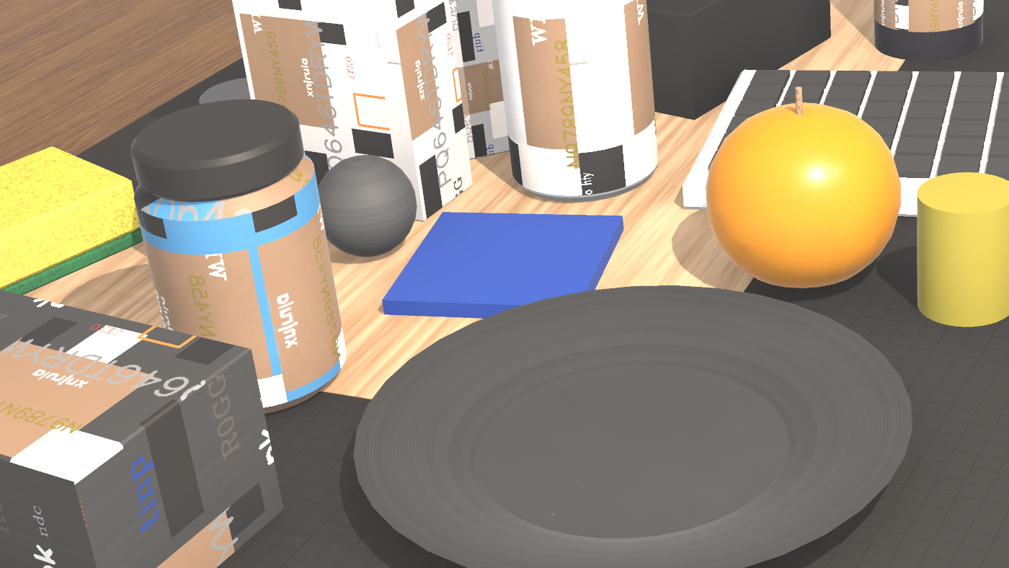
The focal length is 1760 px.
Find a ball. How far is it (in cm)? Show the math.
Location: (367, 205)
Endpoints: (360, 155), (377, 254)
Apparent span = √((377 - 360)² + (254 - 155)²) = 100 px
Real span ≈ 4.2 cm
Distance = focal length × real span / apparent span = 1760 × 4.2 / 100 = 73.9 cm
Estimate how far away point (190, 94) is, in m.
0.95
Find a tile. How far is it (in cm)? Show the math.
Location: (501, 262)
Endpoints: (406, 263), (605, 268)
Apparent span = √((605 - 406)² + (268 - 263)²) = 199 px
Real span ≈ 8.2 cm
Distance = focal length × real span / apparent span = 1760 × 8.2 / 199 = 72.5 cm
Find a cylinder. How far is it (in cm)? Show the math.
Location: (963, 249)
Endpoints: (962, 172), (962, 326)
Apparent span = 326 - 172 = 154 px
Real span ≈ 5.6 cm
Distance = focal length × real span / apparent span = 1760 × 5.6 / 154 = 64.0 cm
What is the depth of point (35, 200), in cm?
76.1
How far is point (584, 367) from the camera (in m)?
0.64
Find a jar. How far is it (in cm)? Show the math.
Location: (241, 241)
Endpoints: (150, 273), (326, 242)
Apparent span = √((326 - 150)² + (273 - 242)²) = 179 px
Real span ≈ 6.3 cm
Distance = focal length × real span / apparent span = 1760 × 6.3 / 179 = 61.9 cm
